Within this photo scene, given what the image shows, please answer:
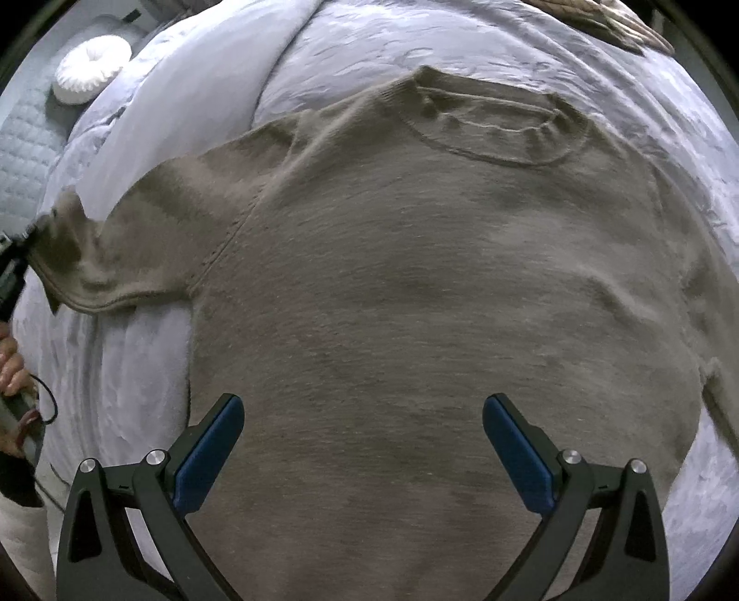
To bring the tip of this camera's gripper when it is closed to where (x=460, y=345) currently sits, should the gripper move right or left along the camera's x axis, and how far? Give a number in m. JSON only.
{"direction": "right", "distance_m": 0.052}

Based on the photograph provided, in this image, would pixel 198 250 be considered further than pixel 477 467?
Yes

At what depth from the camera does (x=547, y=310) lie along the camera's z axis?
5.49 inches

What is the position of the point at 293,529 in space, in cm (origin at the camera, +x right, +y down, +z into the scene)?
(-4.8, 14.8, 15.3)

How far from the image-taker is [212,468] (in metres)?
0.07

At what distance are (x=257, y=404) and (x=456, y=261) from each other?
0.503ft

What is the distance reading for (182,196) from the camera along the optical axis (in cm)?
20.7

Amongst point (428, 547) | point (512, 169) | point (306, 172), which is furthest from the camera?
point (306, 172)

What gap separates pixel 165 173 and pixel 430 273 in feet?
0.91

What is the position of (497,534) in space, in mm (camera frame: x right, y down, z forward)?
(82, 132, 120)

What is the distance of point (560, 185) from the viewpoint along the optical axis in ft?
0.48

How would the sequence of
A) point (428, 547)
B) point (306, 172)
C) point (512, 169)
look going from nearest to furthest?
point (428, 547) → point (512, 169) → point (306, 172)

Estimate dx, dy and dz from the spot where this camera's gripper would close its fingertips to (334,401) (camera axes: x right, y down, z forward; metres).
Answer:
(-0.018, 0.013, 0.033)

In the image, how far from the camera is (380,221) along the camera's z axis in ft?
0.56

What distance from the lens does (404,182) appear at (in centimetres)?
17.1

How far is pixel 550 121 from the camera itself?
5.80 inches

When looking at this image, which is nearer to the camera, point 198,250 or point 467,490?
point 467,490

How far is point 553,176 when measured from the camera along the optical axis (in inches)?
5.85

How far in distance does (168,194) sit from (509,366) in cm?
31.3

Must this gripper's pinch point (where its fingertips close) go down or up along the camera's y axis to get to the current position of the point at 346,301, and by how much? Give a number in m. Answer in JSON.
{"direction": "up", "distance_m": 0.045}

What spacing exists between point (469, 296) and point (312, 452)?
0.13 m

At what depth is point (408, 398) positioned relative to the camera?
15.2 centimetres

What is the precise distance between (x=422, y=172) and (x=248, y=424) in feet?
0.67

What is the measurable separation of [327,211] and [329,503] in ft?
0.63

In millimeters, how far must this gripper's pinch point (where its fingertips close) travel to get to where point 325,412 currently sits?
45

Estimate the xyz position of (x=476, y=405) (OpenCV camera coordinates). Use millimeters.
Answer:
(62, 49, 142)

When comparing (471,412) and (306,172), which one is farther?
(306,172)
